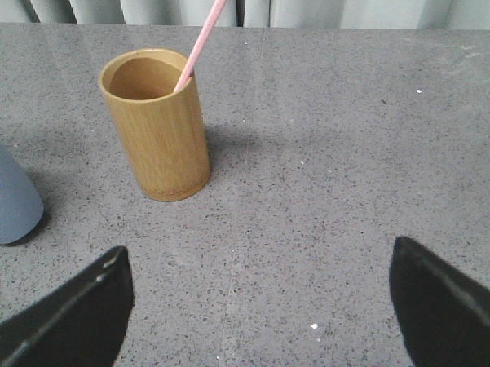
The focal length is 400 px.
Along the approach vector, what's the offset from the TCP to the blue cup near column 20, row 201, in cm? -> 23.5 cm.
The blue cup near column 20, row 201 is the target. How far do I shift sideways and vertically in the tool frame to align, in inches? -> 8.7 in to the left, 3.7 in down.
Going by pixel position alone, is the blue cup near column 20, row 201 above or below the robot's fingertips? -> Above.
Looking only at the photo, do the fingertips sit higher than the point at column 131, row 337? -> Yes.
